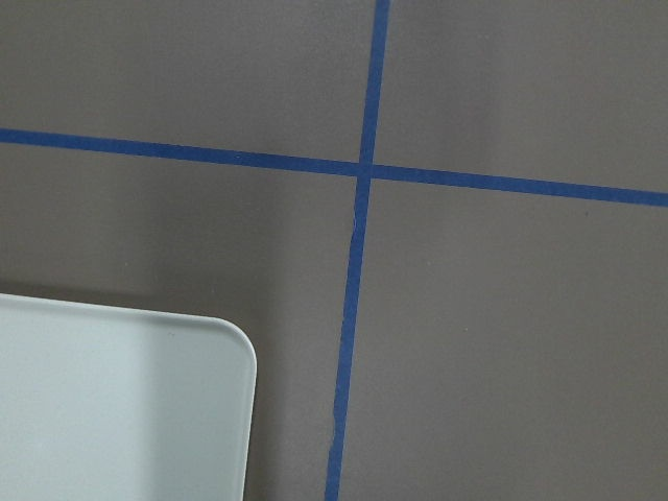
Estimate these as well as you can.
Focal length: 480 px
What depth does the camera see point column 156, row 210 at?
Answer:
I'd say 13.8 inches.
what depth is point column 649, row 252 at
Answer:
About 14.0 inches.
distance camera point column 554, row 229
Answer:
Roughly 13.9 inches from the viewpoint.
Please report the distance between the lens and point column 413, row 315.
Answer:
14.0 inches from the camera.
From this vantage point, how far off is point column 58, row 410?
Answer:
About 13.8 inches from the camera.
